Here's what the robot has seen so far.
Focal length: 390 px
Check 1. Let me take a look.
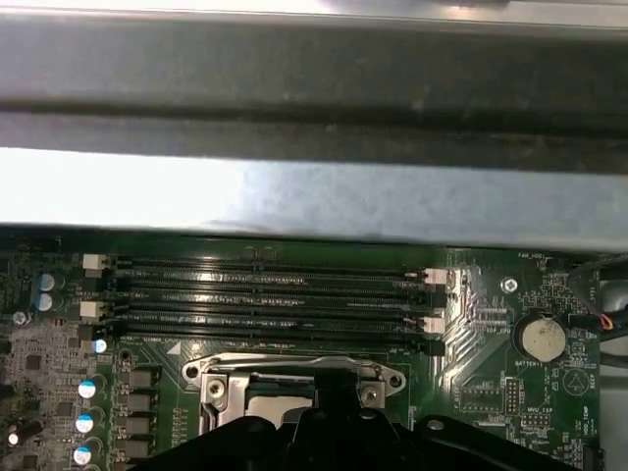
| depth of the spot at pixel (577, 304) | 182 mm |
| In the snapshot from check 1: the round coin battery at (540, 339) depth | 175 mm |
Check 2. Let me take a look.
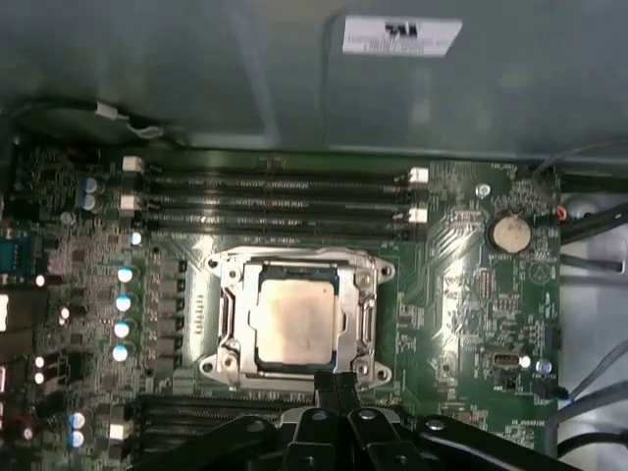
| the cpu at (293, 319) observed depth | 202 mm |
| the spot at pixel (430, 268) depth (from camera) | 212 mm |
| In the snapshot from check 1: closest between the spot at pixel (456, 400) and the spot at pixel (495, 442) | the spot at pixel (495, 442) |
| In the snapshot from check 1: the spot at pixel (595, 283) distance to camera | 183 mm |
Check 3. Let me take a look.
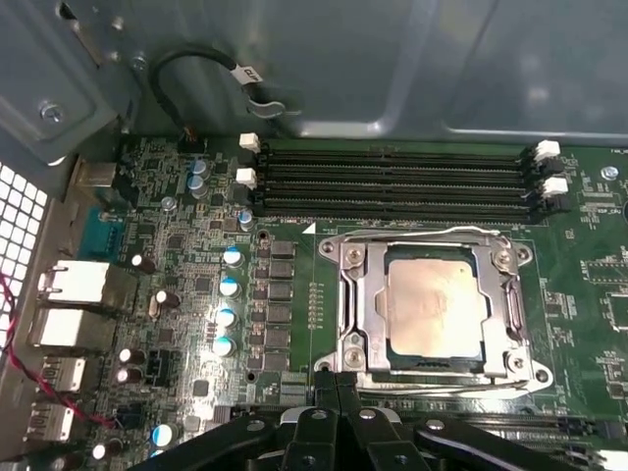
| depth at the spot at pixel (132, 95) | 170 mm |
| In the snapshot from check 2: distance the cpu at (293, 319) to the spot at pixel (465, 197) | 115 mm |
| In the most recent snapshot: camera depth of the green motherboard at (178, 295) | 183 mm |
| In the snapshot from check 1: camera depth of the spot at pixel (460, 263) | 183 mm |
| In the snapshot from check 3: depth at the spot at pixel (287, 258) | 186 mm |
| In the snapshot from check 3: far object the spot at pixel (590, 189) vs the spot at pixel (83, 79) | the spot at pixel (590, 189) |
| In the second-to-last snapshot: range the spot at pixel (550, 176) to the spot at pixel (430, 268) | 85 mm |
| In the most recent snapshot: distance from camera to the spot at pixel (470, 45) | 153 mm |
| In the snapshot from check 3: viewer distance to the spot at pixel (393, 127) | 204 mm |
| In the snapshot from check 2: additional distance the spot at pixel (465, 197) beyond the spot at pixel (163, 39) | 98 mm |
